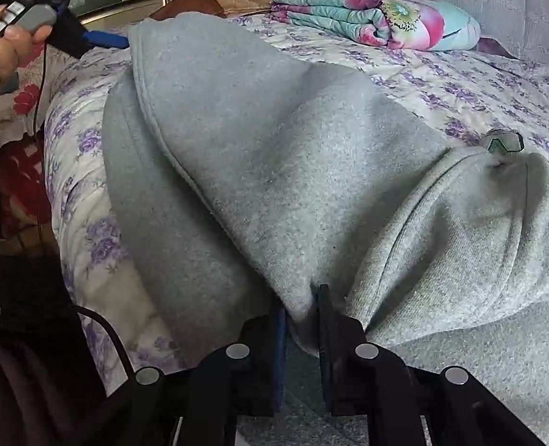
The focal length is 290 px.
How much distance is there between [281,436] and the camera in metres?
0.088

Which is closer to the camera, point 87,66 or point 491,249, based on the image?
point 491,249

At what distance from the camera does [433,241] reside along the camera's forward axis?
123 mm

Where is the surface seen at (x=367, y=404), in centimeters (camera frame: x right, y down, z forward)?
(2.3, 4.6, 6.2)

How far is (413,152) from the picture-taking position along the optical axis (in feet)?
0.546

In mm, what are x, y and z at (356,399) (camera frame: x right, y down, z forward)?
(20, 45, 63)

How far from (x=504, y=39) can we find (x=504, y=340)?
0.880 metres

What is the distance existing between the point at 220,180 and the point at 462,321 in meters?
0.135

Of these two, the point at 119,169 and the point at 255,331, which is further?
the point at 119,169

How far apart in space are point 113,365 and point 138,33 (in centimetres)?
28.5

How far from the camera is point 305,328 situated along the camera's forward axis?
0.106 meters

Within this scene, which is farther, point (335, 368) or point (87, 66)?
point (87, 66)

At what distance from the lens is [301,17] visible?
0.597 metres

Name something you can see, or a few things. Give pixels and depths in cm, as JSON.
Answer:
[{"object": "grey pants", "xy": [300, 164], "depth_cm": 14.5}, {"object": "folded quilt", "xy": [376, 21], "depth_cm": 45.0}]

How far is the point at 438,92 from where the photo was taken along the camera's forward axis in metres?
0.349

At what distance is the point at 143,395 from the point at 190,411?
0.014 metres

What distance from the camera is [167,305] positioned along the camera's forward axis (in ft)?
0.426

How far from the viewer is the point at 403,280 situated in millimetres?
117
